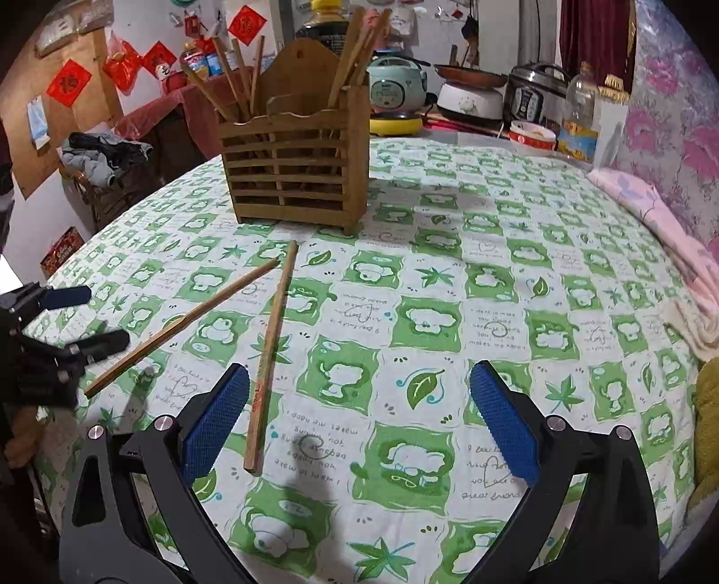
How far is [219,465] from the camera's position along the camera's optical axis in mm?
110

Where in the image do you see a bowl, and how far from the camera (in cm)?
[532, 134], 46.3 cm

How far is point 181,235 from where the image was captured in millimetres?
281

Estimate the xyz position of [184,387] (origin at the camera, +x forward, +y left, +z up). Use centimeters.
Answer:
(14.4, 11.3, -6.4)

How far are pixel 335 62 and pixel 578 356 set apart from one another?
0.327 metres

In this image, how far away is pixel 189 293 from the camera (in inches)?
8.21

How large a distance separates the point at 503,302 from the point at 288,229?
0.699 ft

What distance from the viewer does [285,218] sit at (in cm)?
27.4

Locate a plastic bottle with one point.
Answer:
(579, 121)

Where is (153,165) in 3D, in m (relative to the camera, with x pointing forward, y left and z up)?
(1.566, 1.622, 0.959)

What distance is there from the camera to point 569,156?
0.484m

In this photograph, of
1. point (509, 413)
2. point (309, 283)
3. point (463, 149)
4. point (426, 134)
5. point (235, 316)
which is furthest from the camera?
point (426, 134)

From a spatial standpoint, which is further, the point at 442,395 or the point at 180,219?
the point at 180,219

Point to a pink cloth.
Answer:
(664, 234)

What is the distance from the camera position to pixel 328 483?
108mm

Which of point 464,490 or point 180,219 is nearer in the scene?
point 464,490

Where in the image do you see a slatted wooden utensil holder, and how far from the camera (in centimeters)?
(295, 175), 23.7 centimeters

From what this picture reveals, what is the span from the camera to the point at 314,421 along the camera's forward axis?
13.3 cm

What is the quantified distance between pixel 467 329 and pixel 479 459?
8.6cm

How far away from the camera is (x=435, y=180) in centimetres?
35.2

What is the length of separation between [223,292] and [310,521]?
176 mm

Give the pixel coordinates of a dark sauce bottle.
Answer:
(325, 27)
